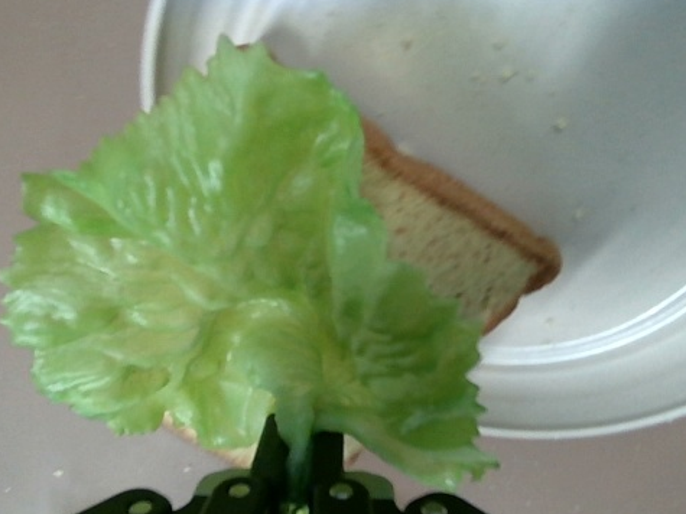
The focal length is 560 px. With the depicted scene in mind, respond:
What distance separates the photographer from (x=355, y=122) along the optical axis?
0.488ft

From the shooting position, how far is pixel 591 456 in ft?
0.78

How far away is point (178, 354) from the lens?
15.5 centimetres

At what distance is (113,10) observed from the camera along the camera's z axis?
0.19m

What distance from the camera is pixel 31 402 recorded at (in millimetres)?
408

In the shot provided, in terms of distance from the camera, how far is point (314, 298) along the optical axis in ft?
0.48

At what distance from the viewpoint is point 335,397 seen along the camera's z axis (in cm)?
14.9

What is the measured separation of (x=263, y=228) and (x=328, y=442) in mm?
57

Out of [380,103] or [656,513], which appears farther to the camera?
[656,513]

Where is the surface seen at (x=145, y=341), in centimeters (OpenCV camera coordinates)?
(-5.5, 2.4, 15.6)

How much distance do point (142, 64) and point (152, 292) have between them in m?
0.08

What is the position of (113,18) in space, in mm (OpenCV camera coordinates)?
(-80, -83, 191)

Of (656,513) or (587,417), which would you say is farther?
(656,513)

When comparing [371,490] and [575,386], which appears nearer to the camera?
[371,490]

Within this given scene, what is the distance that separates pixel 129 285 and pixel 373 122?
0.09m

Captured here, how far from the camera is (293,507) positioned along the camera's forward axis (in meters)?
0.13

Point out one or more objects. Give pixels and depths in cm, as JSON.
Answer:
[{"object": "lettuce", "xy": [226, 301], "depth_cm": 15.1}, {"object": "bread", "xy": [470, 251], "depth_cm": 17.1}]

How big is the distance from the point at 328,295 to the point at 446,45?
0.08m
